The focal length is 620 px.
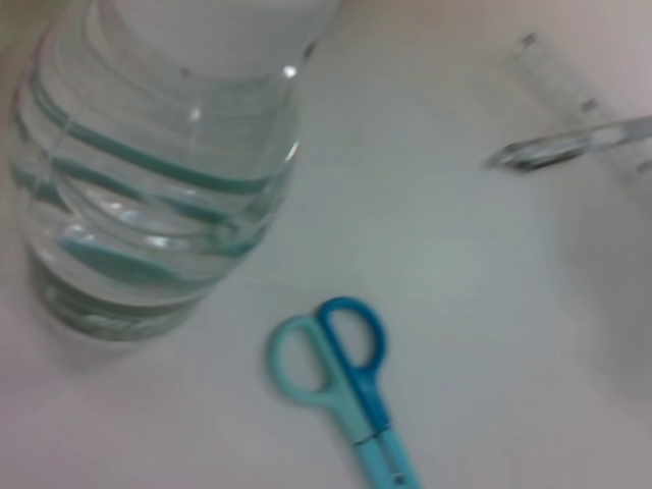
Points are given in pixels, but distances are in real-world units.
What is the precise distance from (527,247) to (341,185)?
0.104 meters

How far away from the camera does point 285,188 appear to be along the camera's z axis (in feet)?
0.879

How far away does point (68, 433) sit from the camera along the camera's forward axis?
208 millimetres

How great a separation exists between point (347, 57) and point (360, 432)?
0.178m

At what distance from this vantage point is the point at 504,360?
0.287m

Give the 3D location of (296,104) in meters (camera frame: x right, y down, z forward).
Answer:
(-0.010, -0.065, 0.284)

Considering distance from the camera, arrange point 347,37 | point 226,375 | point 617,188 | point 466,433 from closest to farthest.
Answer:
point 226,375 < point 466,433 < point 347,37 < point 617,188

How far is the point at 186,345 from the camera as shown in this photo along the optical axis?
0.762ft

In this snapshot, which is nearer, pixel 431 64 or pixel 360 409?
pixel 360 409

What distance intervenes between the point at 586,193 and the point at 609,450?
13.6 centimetres

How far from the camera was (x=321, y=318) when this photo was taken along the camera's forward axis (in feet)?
0.833

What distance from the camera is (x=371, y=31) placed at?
318 millimetres

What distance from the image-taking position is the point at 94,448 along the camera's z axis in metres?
0.210

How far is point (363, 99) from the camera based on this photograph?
0.302 meters

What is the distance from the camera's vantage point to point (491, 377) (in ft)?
0.923

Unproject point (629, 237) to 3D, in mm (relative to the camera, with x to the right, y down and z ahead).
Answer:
(172, -5, 346)

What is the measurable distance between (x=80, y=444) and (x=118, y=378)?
0.079ft

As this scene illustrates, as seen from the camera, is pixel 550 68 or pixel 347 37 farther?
pixel 550 68

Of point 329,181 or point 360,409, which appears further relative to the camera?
point 329,181

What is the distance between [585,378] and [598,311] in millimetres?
38

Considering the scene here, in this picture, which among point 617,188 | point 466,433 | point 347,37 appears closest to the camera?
point 466,433

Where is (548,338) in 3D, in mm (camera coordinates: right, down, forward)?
(111, 44, 301)

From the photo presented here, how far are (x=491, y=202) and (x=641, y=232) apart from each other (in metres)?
0.102
